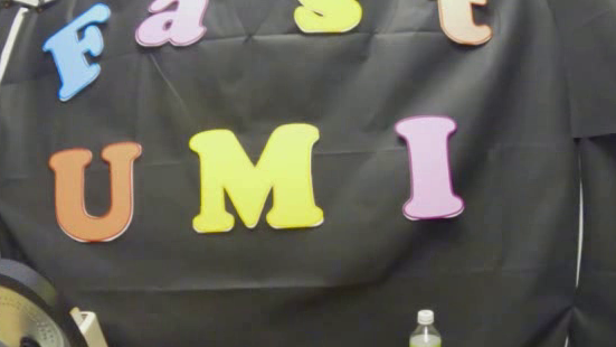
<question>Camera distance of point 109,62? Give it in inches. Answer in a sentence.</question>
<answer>The distance between the camera and point 109,62 comes out to 38.0 inches.</answer>
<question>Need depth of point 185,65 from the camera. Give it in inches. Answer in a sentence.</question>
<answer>As far as I can tell, point 185,65 is 39.1 inches from the camera.</answer>
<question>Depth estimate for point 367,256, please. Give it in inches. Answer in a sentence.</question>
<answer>The camera sees point 367,256 at a depth of 35.8 inches.</answer>
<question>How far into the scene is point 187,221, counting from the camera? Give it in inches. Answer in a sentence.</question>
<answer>The depth of point 187,221 is 36.8 inches.</answer>
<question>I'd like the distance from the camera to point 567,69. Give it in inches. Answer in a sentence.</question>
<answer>From the viewpoint of this photo, point 567,69 is 35.2 inches away.</answer>
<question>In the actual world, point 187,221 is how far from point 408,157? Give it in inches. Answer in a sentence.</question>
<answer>The segment joining point 187,221 and point 408,157 has a length of 24.8 inches.</answer>
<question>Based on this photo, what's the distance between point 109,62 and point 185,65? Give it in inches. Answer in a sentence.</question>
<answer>Taking depth into account, point 109,62 and point 185,65 are 10.7 inches apart.</answer>
